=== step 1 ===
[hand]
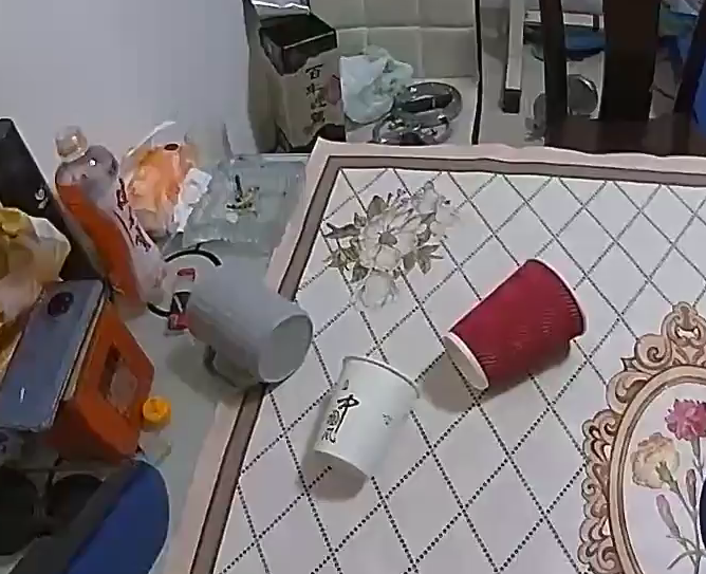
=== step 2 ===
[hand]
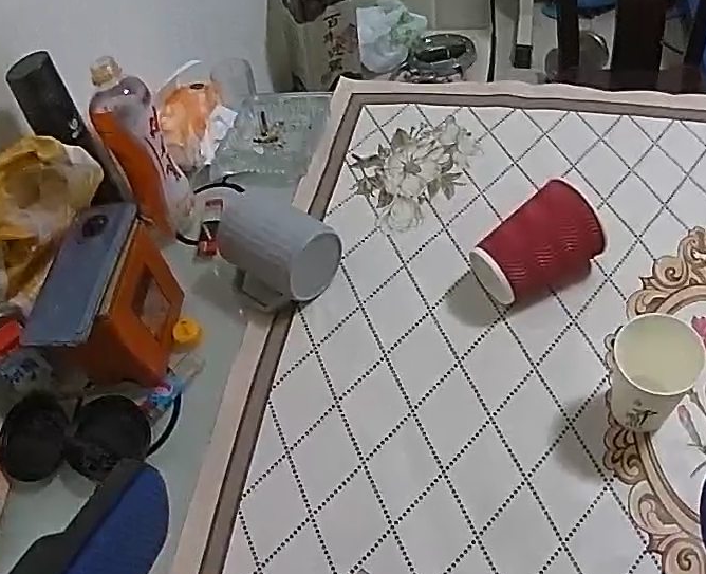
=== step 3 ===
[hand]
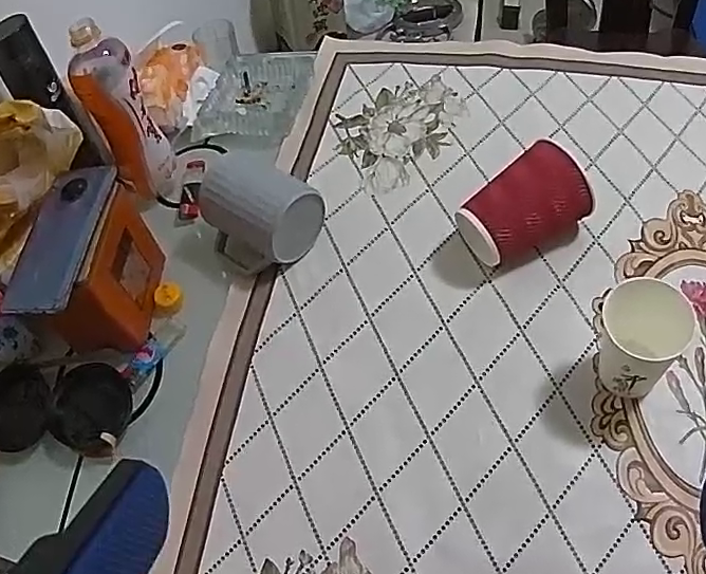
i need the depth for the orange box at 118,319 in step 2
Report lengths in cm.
55.3 cm
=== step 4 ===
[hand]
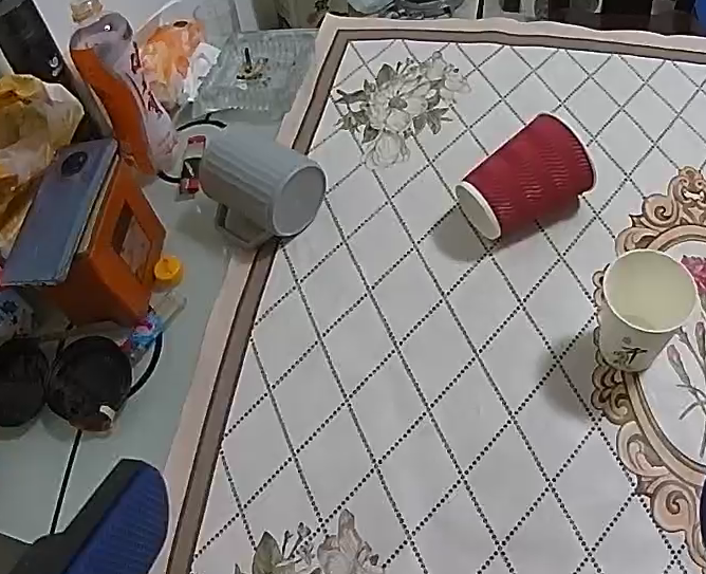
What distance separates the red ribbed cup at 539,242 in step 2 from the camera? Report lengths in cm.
56.9 cm
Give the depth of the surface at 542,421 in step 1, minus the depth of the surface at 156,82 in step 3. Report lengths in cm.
-21.3 cm
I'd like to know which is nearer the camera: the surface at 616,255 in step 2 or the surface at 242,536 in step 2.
the surface at 242,536 in step 2
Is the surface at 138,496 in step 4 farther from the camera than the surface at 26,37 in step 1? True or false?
false
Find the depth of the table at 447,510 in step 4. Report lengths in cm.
47.6 cm
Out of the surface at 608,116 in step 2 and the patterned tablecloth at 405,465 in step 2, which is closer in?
the patterned tablecloth at 405,465 in step 2
